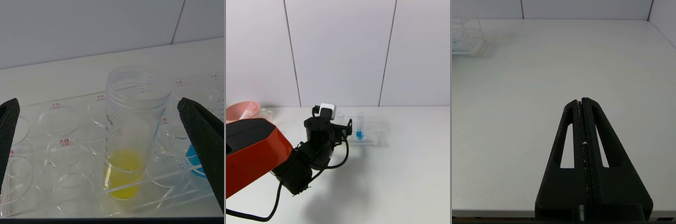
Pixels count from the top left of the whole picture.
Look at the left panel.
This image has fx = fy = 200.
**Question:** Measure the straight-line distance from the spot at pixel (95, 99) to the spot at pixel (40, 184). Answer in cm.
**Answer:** 13.1 cm.

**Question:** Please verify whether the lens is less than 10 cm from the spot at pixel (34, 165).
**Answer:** No.

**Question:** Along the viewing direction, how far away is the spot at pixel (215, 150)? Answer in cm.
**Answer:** 9.1 cm.

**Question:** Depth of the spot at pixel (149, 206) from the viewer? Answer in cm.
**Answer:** 18.0 cm.

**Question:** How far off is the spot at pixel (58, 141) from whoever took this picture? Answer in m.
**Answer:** 0.216 m.

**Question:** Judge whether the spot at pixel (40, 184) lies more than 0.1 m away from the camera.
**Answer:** Yes.

